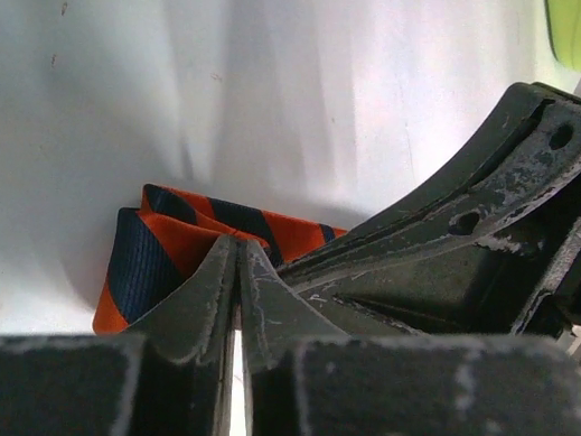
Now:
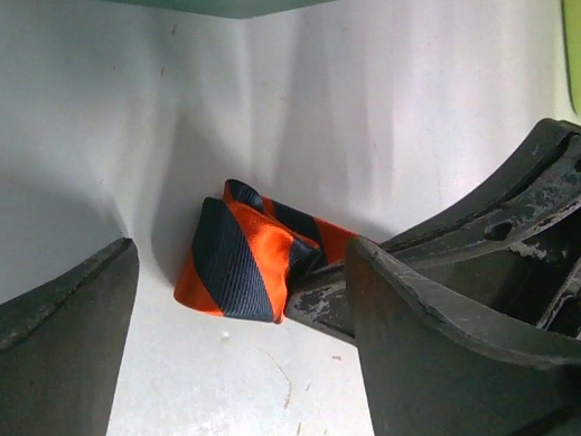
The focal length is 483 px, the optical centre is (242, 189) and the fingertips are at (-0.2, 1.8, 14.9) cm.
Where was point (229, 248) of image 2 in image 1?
[148, 268]
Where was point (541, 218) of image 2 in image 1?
[512, 207]
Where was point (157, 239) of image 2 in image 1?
[71, 258]
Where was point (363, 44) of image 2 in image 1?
[311, 4]
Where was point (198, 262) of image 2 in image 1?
[114, 287]
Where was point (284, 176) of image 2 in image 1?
[225, 167]
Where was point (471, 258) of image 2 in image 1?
[434, 256]
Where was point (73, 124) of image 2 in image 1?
out of view
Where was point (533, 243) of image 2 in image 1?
[504, 236]
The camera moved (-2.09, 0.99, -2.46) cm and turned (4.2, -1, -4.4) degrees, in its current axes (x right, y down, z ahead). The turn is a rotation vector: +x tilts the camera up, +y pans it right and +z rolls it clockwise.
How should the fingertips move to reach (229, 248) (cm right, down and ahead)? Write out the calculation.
Same point in image 1: (148, 268)
Lens distortion: small
Without the rotation = (148, 268) rotated by (-4.2, 1, 4.4) degrees = (148, 297)
Disparity in x = 148 - 229 = -81 px
Pixels from centre = 148 - 242 = -94 px
Depth = (focal length * move right - pixels from centre * move ahead) / disparity = (483 * (-2.09) - (-94) * (-2.46)) / (-81) = (-1009.47 - 231.24) / (-81) = -1240.71 / (-81) = 15.3 cm
Right of the camera = (x - centre x) * depth / focal length = (229 - 242) * 15.3 / 483 = -0.4 cm
Down from the camera = (y - centre y) * depth / focal length = (248 - 189) * 15.3 / 483 = 1.9 cm
Offset = (right, down, depth) - fingertips = (-0.4, 1.9, 15.3) - (-0.2, 1.8, 14.9) = (-0.2, 0.1, 0.4) cm
Would the fingertips close on that exact spot? yes
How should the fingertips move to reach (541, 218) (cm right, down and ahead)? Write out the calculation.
Same point in image 1: (512, 207)
Lens distortion: small
Without the rotation = (512, 207) rotated by (-4.2, 1, 4.4) degrees = (522, 264)
Disparity in y = 264 - 218 = 46 px
Pixels from centre = 264 - 189 = 75 px
Depth = (focal length * move down - pixels from centre * move ahead) / disparity = (483 * 0.99 - 75 * (-2.46)) / 46 = (478.17 - (-184.5)) / 46 = 662.67 / 46 = 14.4 cm
Right of the camera = (x - centre x) * depth / focal length = (541 - 242) * 14.4 / 483 = 8.9 cm
Down from the camera = (y - centre y) * depth / focal length = (218 - 189) * 14.4 / 483 = 0.9 cm
Offset = (right, down, depth) - fingertips = (8.9, 0.9, 14.4) - (-0.2, 1.8, 14.9) = (9.1, -0.9, -0.5) cm
Would the fingertips close on that exact spot? no
